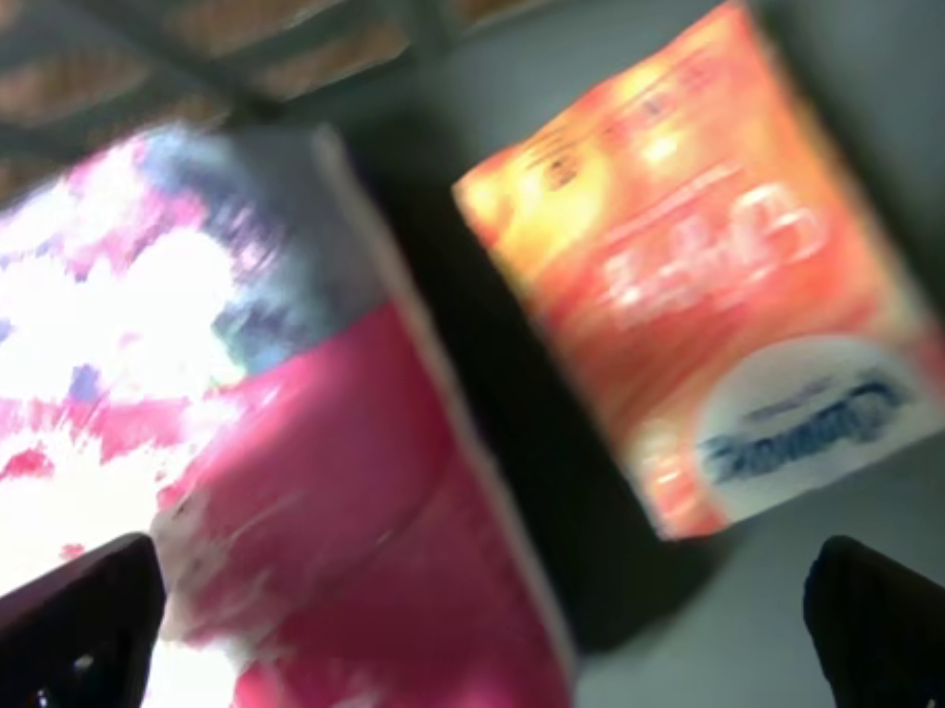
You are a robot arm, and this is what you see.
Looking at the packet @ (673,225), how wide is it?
2.0 in
